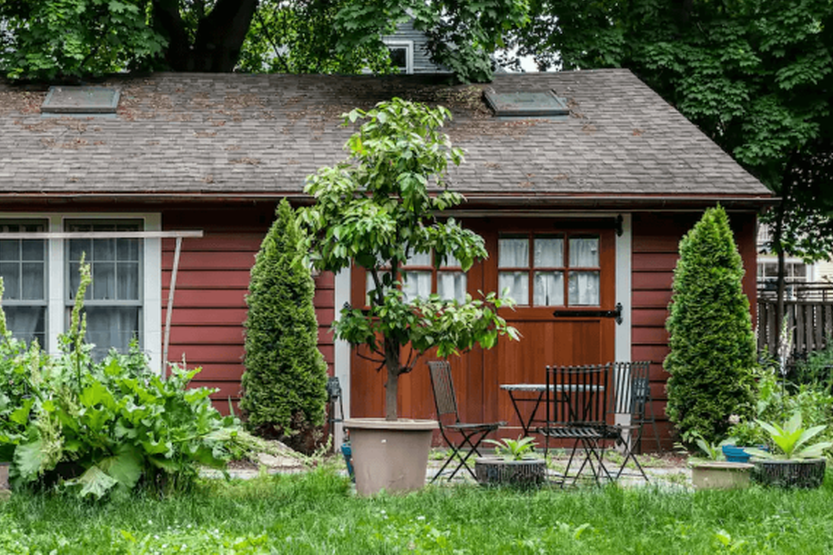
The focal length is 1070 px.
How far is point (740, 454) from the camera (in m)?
7.168
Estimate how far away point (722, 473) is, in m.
6.672
